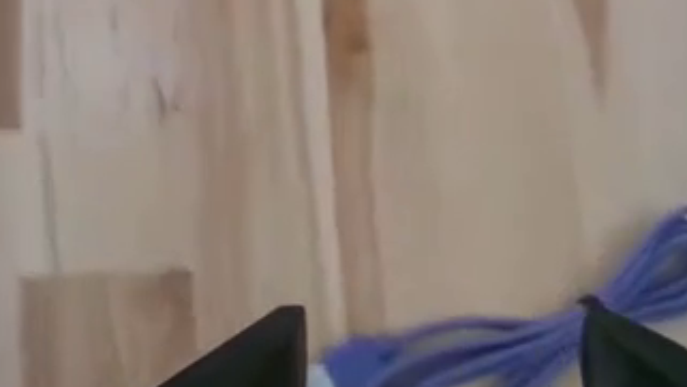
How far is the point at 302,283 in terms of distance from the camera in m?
0.210

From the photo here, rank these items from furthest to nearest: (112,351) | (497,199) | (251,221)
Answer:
(497,199)
(251,221)
(112,351)

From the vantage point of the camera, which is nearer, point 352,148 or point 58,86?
point 58,86

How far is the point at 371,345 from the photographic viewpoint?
209 mm

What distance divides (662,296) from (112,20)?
0.207 metres

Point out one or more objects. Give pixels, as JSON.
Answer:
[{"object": "cable", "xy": [536, 351]}]

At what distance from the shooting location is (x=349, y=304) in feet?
0.698

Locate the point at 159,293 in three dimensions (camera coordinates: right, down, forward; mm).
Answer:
(-52, 28, 196)

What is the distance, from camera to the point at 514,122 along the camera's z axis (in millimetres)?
247

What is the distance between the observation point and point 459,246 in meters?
0.229

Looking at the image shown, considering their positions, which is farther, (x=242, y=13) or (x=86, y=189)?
(x=242, y=13)

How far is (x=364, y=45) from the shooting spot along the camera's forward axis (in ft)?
0.771

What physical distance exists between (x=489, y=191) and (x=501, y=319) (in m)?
0.044

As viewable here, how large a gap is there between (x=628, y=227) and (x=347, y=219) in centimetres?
11.0

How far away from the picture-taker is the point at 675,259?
25.0cm

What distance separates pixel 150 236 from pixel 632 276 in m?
0.163

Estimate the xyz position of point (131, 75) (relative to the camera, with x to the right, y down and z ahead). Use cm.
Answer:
(-6.2, -3.4, 20.8)

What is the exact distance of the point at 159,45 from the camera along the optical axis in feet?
0.698
